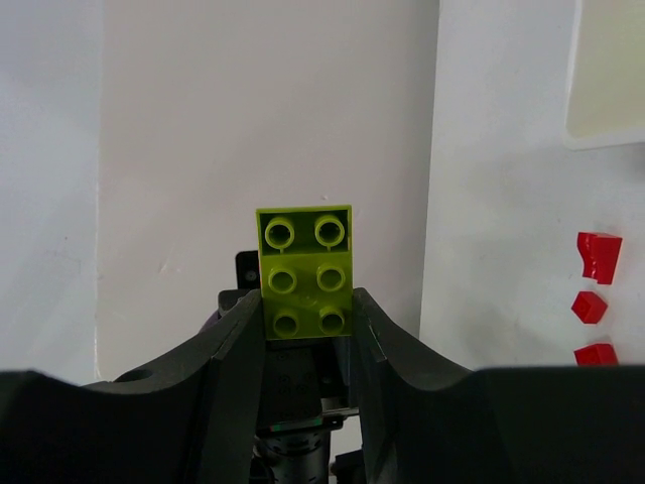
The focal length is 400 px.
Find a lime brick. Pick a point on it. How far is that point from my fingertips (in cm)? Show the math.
Where the fingertips would meet: pixel (310, 296), depth ~ 14.9 cm
Lime brick: pixel (306, 269), depth ~ 14.1 cm
Ahead = object depth - fingertip depth = 14.1 - 14.9 = -0.8 cm
Right of the fingertips ~ -0.1 cm
Down from the fingertips ~ -1.0 cm
Straight-line distance = sqrt(ahead**2 + right**2 + down**2) = sqrt((-0.8)**2 + (-0.1)**2 + (-1.0)**2) = 1.3 cm
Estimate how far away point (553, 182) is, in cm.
32.0
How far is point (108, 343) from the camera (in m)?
0.68
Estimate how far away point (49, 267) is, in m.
0.68
